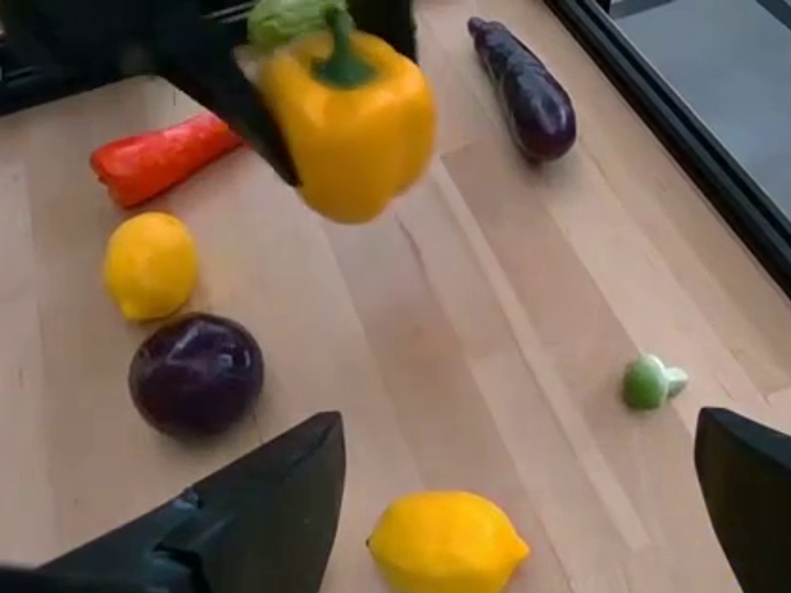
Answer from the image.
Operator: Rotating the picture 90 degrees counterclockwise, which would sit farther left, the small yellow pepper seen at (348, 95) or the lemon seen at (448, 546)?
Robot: the small yellow pepper
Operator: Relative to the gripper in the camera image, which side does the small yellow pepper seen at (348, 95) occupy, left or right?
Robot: left
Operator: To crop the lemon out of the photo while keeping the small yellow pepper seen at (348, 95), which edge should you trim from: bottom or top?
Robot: bottom
